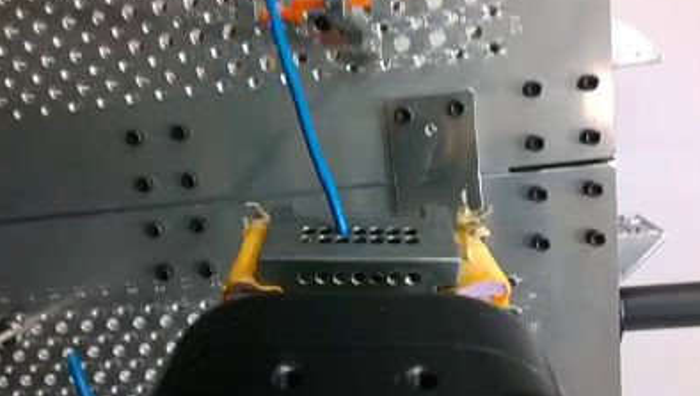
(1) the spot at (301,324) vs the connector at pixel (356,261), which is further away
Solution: connector at pixel (356,261)
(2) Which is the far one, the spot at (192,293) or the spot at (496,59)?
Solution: spot at (192,293)
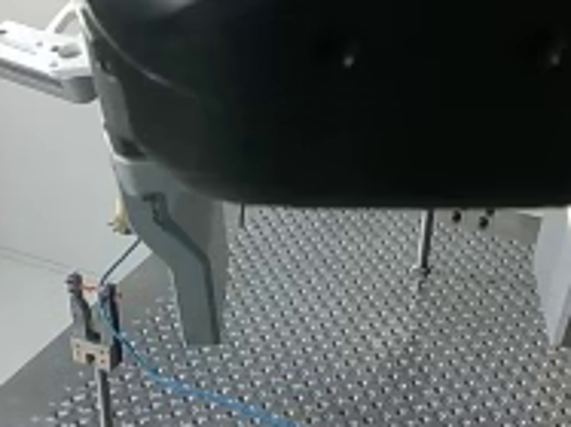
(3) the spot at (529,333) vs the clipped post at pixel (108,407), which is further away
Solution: spot at (529,333)
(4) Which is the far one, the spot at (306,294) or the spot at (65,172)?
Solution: spot at (65,172)
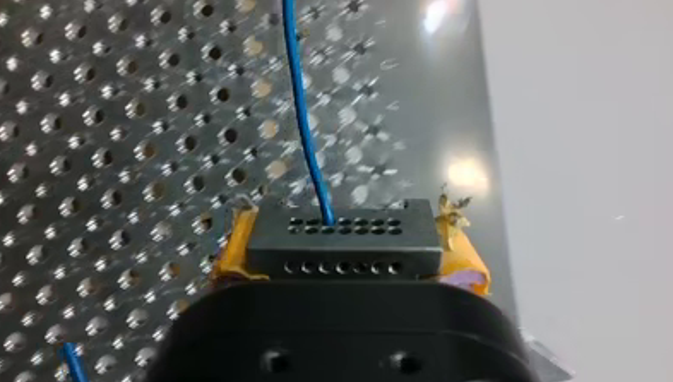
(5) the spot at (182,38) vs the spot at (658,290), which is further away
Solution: spot at (658,290)
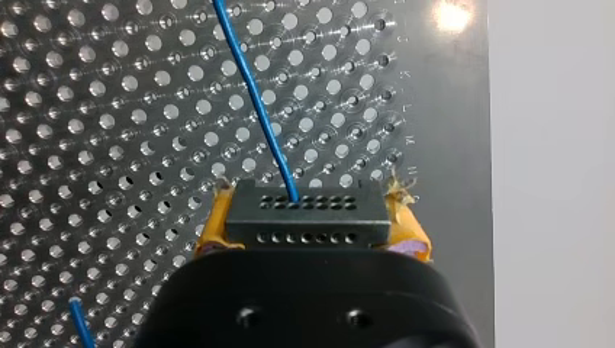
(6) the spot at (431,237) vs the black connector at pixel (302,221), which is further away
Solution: spot at (431,237)
